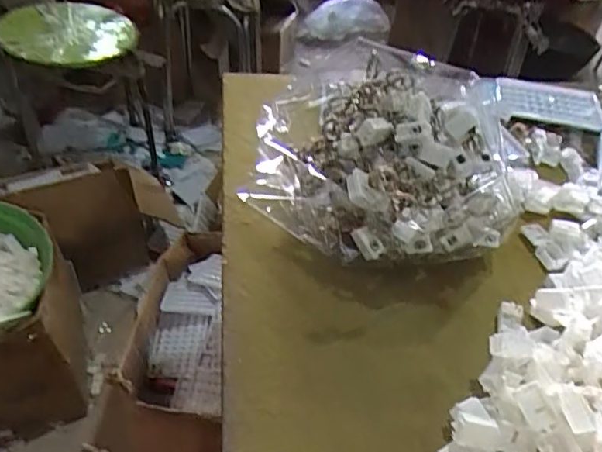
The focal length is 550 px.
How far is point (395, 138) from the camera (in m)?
0.43
